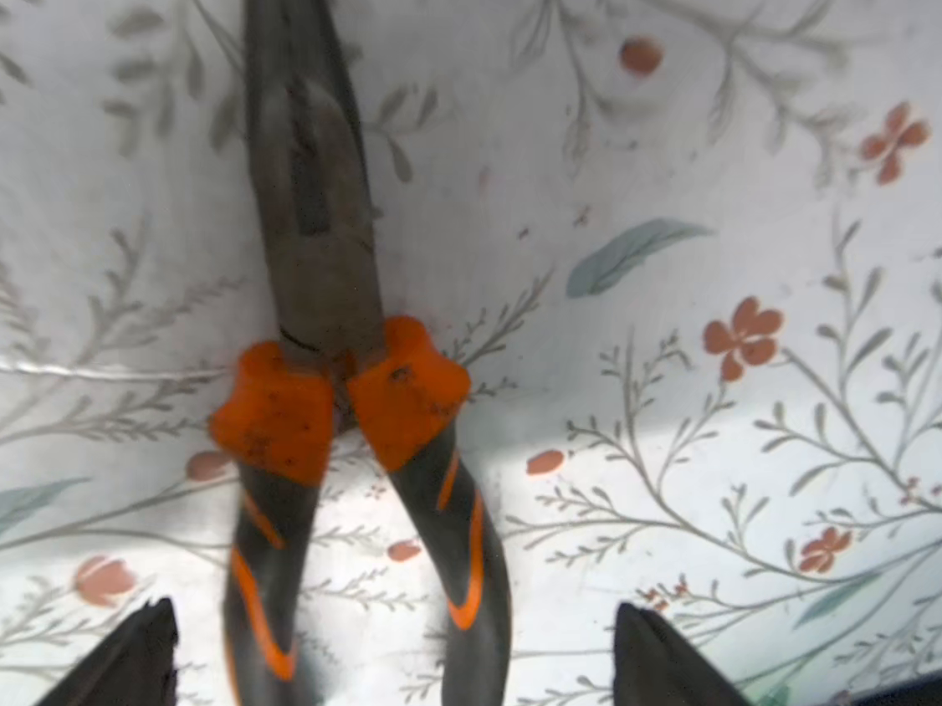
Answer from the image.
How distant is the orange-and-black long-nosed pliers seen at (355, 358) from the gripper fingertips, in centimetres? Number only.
4.5
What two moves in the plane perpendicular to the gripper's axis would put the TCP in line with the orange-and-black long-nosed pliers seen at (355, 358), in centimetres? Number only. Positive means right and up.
(-0.8, 4.1)
